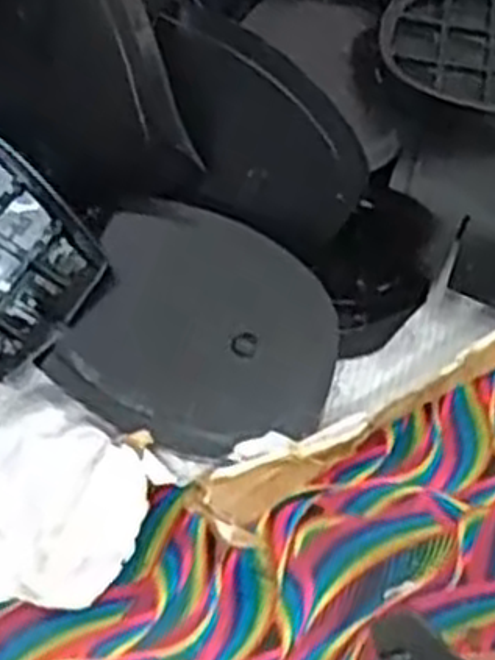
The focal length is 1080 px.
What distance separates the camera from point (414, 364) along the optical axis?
432 mm

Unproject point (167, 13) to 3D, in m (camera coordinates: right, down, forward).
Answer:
(-0.032, -0.126, 0.420)

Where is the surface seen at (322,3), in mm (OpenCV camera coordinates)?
(35, -154, 493)

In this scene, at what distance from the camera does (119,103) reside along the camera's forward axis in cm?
42.1

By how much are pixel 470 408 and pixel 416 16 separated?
7.85 inches

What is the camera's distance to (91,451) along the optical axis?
1.275ft

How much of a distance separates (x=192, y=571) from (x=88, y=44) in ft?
0.662

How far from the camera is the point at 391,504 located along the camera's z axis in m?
0.389

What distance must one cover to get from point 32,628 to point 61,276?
0.130 meters

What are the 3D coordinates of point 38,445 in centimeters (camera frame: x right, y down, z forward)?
(-7.4, 4.0, 40.1)

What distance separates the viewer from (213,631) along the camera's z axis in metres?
0.368

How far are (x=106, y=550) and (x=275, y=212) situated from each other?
140 millimetres

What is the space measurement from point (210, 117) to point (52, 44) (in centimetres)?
7.3

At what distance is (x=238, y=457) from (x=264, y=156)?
0.115m

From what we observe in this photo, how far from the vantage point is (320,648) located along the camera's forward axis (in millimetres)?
358

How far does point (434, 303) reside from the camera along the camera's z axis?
44.7cm

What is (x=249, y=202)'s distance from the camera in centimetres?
42.3

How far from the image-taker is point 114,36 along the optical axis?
1.347ft
